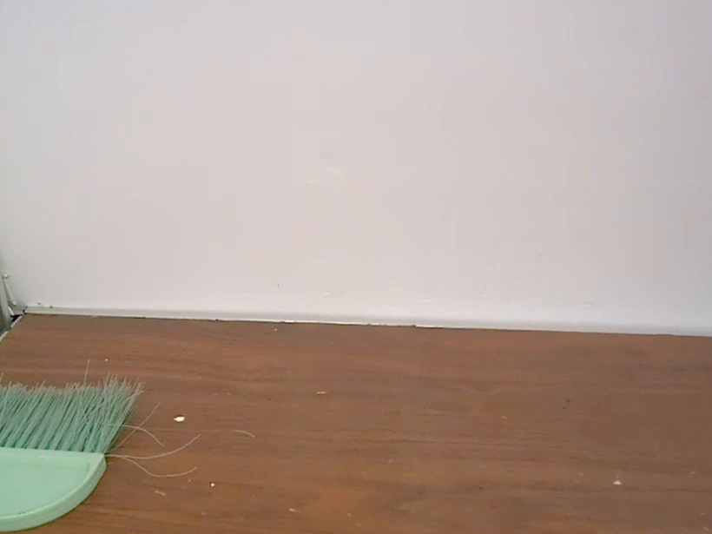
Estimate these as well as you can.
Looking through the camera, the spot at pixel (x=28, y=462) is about 0.283 metres away.
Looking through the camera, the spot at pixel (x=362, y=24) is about 0.446 metres away.
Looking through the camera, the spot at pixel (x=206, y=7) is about 0.432 metres away.
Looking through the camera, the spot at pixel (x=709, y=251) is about 0.507 metres away.
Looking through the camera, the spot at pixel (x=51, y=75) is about 0.432 metres away.
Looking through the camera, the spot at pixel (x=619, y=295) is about 0.513 metres away.
